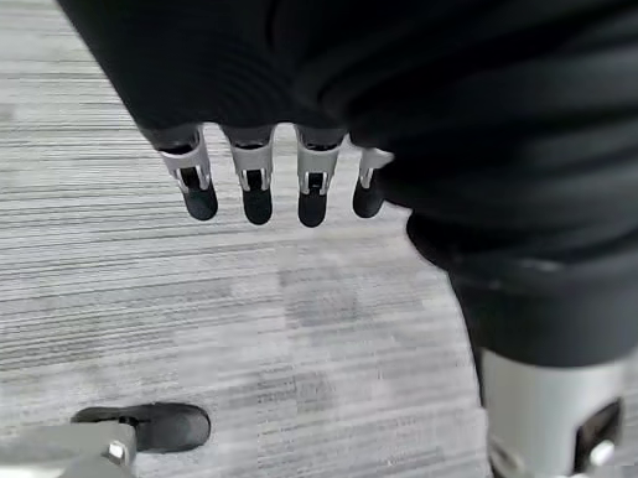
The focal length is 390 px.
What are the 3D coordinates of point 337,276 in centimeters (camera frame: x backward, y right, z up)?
(-67.2, 3.1, -6.7)

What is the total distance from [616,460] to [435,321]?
0.441 metres

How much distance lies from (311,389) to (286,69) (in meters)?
0.606

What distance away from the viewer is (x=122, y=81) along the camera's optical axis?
3.16 inches

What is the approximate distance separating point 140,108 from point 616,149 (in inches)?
3.55

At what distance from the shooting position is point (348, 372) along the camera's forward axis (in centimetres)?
63.2

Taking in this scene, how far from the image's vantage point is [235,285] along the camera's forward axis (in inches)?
24.57

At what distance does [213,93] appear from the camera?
0.081 metres

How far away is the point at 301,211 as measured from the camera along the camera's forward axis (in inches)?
8.25

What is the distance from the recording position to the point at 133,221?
613 mm

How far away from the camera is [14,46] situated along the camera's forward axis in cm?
64.3

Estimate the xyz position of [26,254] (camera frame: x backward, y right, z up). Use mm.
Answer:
(-562, -435, -23)

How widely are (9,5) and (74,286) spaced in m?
0.497

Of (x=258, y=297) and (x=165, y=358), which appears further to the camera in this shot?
(x=258, y=297)

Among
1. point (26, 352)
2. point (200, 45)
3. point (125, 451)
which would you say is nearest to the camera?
point (200, 45)

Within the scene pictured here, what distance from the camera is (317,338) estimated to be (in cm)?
63.4

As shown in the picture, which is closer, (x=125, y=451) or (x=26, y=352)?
(x=125, y=451)

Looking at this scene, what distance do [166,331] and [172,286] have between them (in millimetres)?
70

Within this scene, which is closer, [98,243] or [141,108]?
[141,108]

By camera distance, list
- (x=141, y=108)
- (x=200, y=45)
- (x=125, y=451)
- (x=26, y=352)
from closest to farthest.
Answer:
(x=200, y=45), (x=141, y=108), (x=125, y=451), (x=26, y=352)

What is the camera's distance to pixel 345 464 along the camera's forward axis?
1.942ft

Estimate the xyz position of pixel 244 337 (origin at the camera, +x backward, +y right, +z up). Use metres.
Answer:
(-0.605, -0.121, -0.158)

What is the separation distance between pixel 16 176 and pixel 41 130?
8.5 centimetres
